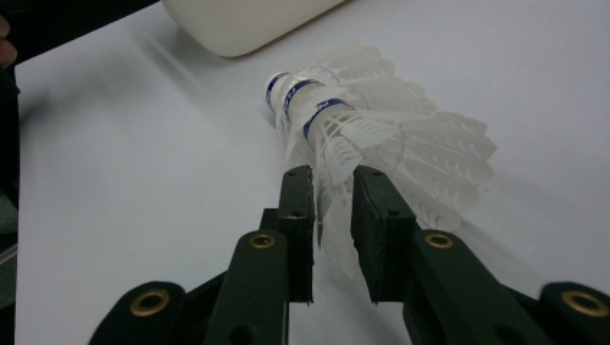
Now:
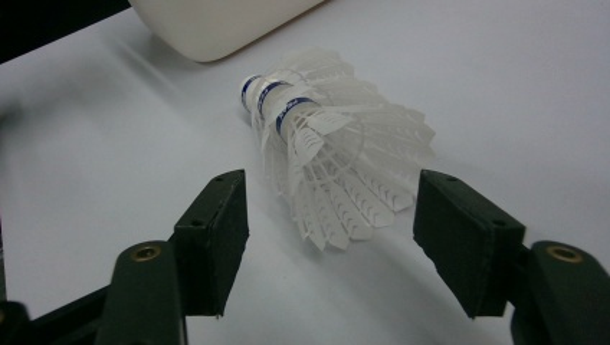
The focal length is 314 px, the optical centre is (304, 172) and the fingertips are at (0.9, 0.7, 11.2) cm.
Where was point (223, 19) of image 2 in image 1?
[250, 12]
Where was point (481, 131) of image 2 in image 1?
[544, 143]
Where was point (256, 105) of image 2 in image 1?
[282, 105]
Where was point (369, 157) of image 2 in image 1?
[408, 169]
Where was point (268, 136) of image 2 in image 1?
[295, 142]
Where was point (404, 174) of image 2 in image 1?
[452, 192]
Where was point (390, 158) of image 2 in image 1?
[435, 173]
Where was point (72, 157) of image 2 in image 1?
[92, 153]
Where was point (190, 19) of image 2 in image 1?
[216, 12]
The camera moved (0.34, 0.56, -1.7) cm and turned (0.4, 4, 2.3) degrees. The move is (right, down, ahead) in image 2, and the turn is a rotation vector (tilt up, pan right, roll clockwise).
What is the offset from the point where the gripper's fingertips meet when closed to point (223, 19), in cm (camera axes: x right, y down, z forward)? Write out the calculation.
In image 1: (250, 12)
Lens distortion: small
With the camera's turn undone = (250, 12) rotated by (-0.4, -4, -2.3) degrees = (221, 15)
Disparity in y = 15 − 19 = -4 px, too small to triangulate
Depth ≈ 24.7 cm
Right of the camera = (x − centre x) × depth ÷ focal length = (223 − 304) × 24.7 ÷ 314 = -6.4 cm
Down from the camera = (y − centre y) × depth ÷ focal length = (19 − 172) × 24.7 ÷ 314 = -12.0 cm
From the fingertips = (right, down, depth) − fingertips = (-6.4, -12.0, 24.7) − (0.9, 0.7, 11.2) = (-7.3, -12.7, 13.5) cm
Is that point where the fingertips would close? no
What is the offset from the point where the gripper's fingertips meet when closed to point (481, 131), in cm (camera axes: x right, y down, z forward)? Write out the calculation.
In image 1: (544, 143)
Lens distortion: small
With the camera's turn undone = (544, 143) rotated by (-0.4, -4, -2.3) degrees = (510, 138)
Disparity in x = 510 − 481 = 29 px
Pixels from centre = 510 − 304 = 206 px
Depth = (focal length × move right − pixels from centre × move ahead) ÷ disparity = (314 × 0.34 − 206 × (-1.7)) ÷ 29 = (106.76 − (-350.2)) ÷ 29 = 456.96 ÷ 29 = 15.8 cm
Right of the camera = (x − centre x) × depth ÷ focal length = (481 − 304) × 15.8 ÷ 314 = 8.9 cm
Down from the camera = (y − centre y) × depth ÷ focal length = (131 − 172) × 15.8 ÷ 314 = -2.1 cm
From the fingertips = (right, down, depth) − fingertips = (8.9, -2.1, 15.8) − (0.9, 0.7, 11.2) = (8.0, -2.8, 4.6) cm
Is that point where the fingertips would close? no
